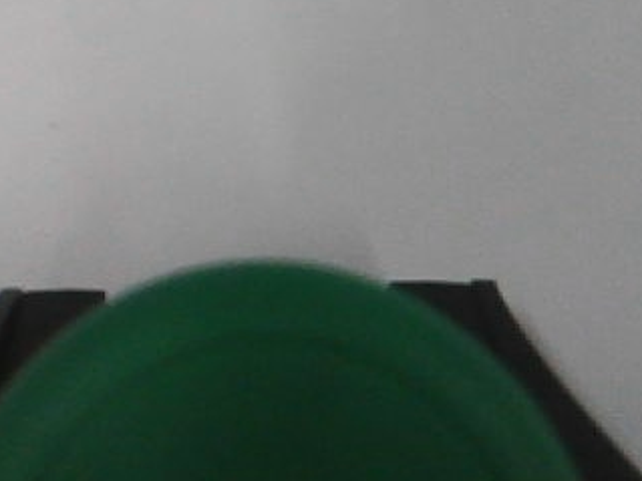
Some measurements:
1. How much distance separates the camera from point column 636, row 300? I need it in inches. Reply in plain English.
In this image, the depth of point column 636, row 300 is roughly 6 inches.
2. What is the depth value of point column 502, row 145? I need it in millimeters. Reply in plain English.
The depth of point column 502, row 145 is 148 millimeters.
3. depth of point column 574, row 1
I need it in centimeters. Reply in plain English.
Point column 574, row 1 sits 15 centimeters from the camera.
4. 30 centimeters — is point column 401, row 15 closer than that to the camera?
Yes
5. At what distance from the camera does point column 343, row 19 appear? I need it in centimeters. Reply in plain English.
The z-distance from the camera to point column 343, row 19 is 15 centimeters.
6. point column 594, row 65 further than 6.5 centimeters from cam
Yes
